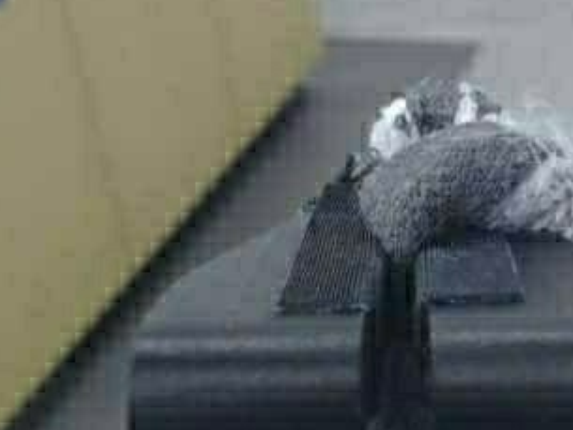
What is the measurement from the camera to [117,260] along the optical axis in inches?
86.47

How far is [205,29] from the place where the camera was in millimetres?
2392

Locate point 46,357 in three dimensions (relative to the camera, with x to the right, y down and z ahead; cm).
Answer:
(-38.0, 22.6, 203.9)

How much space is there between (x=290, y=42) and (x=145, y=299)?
0.764m

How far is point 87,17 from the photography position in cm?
202.3

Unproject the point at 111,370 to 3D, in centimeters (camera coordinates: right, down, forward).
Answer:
(-28.9, 26.0, 212.5)

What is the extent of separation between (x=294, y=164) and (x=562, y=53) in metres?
0.761

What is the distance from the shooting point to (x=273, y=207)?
2.505 meters

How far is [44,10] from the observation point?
1.919 metres

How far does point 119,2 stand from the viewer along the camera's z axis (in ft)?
6.904

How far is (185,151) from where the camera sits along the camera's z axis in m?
2.372

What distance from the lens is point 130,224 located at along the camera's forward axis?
87.61 inches

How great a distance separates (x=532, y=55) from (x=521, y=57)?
28 millimetres

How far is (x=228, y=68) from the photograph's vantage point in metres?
2.491

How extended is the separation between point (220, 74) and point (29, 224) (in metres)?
0.650

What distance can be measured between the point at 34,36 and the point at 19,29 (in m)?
0.042

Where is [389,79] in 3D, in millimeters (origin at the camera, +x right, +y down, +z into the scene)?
(244, -323, 2893)
